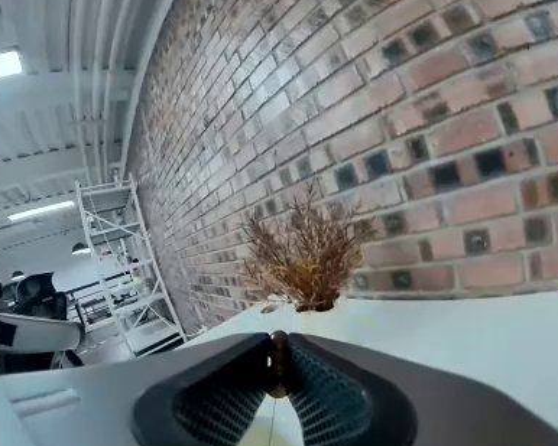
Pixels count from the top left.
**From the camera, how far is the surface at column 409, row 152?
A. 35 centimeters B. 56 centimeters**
A

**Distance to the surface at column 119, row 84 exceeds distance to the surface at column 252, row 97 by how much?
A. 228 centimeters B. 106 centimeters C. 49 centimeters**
B

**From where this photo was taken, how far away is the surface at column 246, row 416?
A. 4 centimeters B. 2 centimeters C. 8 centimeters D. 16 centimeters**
C

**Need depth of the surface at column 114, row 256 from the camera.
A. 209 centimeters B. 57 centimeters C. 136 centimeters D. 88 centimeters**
A

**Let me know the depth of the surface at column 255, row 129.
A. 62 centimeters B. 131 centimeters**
A

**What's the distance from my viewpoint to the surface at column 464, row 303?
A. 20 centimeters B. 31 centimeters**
B

